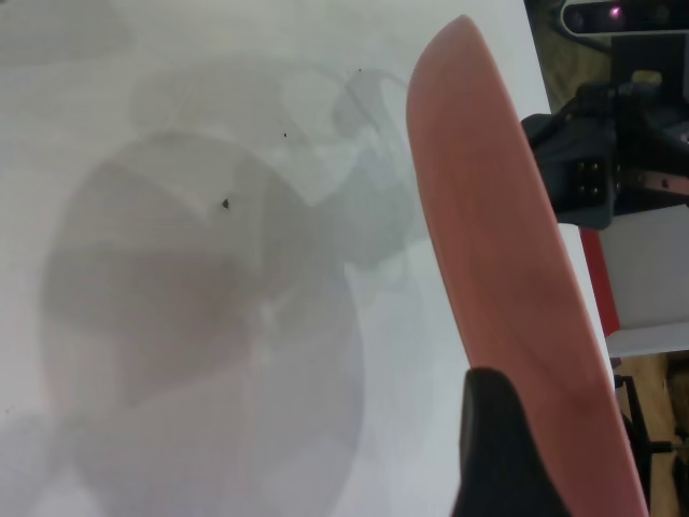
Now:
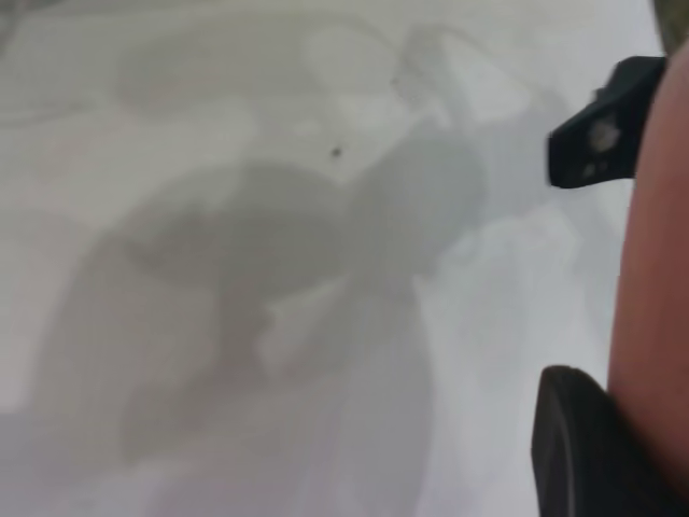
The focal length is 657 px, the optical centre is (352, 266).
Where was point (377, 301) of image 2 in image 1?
[264, 352]
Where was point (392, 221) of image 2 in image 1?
[281, 272]
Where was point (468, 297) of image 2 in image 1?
[359, 345]
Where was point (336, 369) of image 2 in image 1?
[220, 426]
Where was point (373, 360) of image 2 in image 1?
[259, 414]
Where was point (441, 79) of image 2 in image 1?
[331, 133]
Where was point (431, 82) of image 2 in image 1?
[320, 136]
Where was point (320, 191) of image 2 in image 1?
[204, 243]
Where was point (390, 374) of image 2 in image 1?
[278, 427]
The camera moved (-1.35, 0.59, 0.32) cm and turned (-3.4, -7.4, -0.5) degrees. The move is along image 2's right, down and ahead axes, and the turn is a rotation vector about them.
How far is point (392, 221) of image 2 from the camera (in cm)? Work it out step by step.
Match in image 1: (281, 272)
Lens distortion: small
Without the rotation = (281, 272) rotated by (3.4, 7.4, 0.5) degrees = (366, 233)
Disparity in x = 366 − 392 = -26 px
Pixels from centre = 366 − 352 = 14 px
Depth = (focal length × move right − pixels from centre × move ahead) / disparity = (657 × (-1.35) − 14 × 0.32) / (-26) = (-886.95 − 4.48) / (-26) = -891.43 / (-26) = 34.3 cm
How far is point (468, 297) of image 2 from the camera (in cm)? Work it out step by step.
Match in image 1: (359, 345)
Lens distortion: small
Without the rotation = (359, 345) rotated by (3.4, 7.4, 0.5) degrees = (444, 307)
Disparity in x = 444 − 468 = -24 px
Pixels from centre = 444 − 352 = 92 px
Depth = (focal length × move right − pixels from centre × move ahead) / disparity = (657 × (-1.35) − 92 × 0.32) / (-24) = (-886.95 − 29.44) / (-24) = -916.39 / (-24) = 38.2 cm
